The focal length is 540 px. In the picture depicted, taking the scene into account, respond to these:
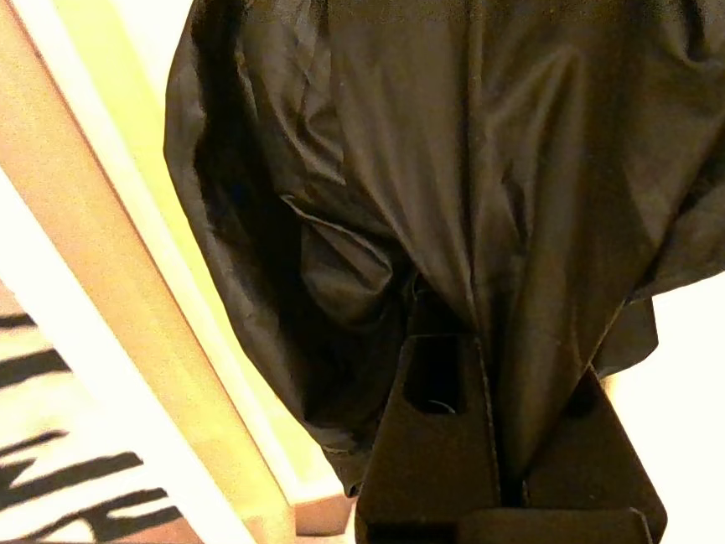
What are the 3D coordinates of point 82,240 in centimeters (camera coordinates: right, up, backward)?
(-12.6, 1.4, -26.4)

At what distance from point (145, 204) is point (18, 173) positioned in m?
0.088

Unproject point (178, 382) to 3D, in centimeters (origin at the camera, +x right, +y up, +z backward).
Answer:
(-10.1, -6.1, -31.5)

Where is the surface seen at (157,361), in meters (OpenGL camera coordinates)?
(-0.106, -0.047, -0.298)

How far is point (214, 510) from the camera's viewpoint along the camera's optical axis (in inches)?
12.50

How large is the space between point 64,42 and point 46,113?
1.44 inches

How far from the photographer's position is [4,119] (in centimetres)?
23.7

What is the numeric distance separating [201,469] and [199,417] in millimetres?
33

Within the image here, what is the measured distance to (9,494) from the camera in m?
0.683

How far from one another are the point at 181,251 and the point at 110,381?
0.091 meters

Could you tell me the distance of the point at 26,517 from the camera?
0.696m

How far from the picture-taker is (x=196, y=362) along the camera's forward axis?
350 mm

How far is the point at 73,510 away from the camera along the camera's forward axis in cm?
70.5

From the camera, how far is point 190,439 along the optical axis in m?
0.304

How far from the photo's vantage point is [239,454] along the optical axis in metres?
0.367

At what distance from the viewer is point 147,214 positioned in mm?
322
